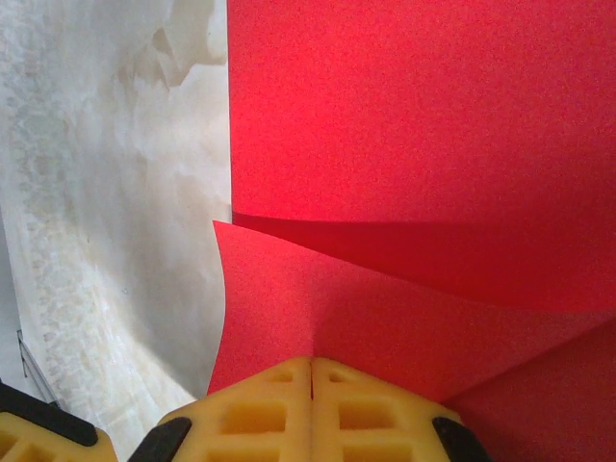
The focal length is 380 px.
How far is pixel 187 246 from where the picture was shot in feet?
0.445

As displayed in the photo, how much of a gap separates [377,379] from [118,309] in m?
0.171

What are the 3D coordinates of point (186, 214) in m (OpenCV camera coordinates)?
(-0.043, -0.007, 0.133)

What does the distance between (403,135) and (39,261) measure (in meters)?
0.387

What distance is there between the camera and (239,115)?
103 mm

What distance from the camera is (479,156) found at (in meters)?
0.060

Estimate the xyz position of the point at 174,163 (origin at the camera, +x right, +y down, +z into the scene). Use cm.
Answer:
(-4.7, -2.5, 13.3)

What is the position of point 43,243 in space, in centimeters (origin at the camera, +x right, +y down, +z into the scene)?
(-22.8, 0.7, 32.3)

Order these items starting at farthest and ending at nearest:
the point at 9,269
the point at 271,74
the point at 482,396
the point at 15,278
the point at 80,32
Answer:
the point at 9,269, the point at 15,278, the point at 80,32, the point at 271,74, the point at 482,396

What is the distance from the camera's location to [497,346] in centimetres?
6.2

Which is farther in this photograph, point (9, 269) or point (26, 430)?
point (9, 269)

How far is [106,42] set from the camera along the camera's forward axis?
0.527 feet

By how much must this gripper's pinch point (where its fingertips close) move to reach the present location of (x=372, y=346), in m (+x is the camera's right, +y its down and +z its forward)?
(0.013, -0.012, -0.014)

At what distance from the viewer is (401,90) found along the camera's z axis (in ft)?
0.222

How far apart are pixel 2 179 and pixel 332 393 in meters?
0.534

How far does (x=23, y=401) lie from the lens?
0.109 meters

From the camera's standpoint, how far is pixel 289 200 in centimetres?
9.3

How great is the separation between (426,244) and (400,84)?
1.15 inches

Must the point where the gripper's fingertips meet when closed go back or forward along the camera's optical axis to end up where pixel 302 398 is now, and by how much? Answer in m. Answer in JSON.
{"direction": "back", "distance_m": 0.023}

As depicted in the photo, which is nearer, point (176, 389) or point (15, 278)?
point (176, 389)

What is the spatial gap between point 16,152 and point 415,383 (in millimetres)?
419

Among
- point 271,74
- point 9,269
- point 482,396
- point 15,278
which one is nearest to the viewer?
point 482,396

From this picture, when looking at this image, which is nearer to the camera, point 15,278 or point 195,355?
point 195,355

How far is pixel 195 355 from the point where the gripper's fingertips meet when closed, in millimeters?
68

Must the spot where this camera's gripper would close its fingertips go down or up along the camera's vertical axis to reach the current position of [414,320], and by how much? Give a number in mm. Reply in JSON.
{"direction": "up", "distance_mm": 19}

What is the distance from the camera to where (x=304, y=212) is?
0.295ft

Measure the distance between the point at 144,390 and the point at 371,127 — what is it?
18.4cm
